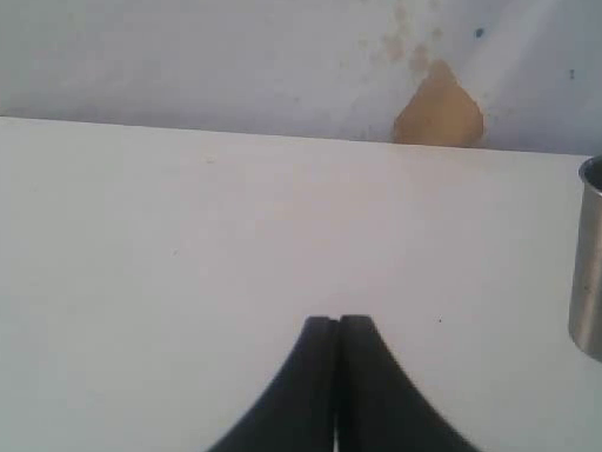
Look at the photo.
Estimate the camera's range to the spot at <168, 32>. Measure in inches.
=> 27.3 in
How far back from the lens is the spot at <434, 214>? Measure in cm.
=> 54.2 cm
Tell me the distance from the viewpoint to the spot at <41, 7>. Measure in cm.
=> 70.1 cm
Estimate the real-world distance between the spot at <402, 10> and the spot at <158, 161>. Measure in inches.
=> 12.7 in
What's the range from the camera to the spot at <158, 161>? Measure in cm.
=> 64.7 cm
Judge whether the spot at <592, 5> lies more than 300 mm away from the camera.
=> yep
